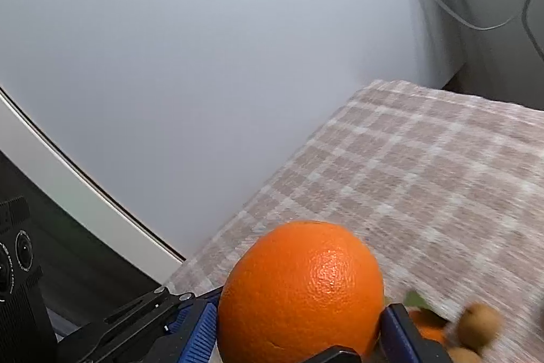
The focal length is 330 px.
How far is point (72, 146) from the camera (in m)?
0.269
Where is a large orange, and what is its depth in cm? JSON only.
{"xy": [303, 292], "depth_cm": 10.5}
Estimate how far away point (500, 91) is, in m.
0.517
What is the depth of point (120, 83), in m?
0.271
